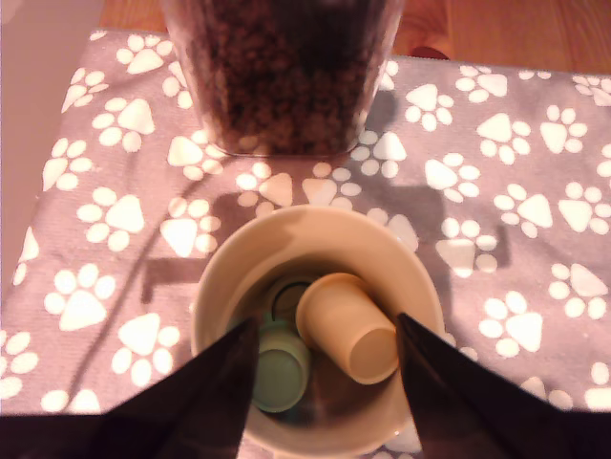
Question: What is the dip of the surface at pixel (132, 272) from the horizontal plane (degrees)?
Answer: ~2 deg

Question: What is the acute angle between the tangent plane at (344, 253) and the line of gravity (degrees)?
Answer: ~7 deg

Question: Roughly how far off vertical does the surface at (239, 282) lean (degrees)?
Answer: ~6 deg

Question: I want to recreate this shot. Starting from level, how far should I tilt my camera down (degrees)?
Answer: ~69 deg

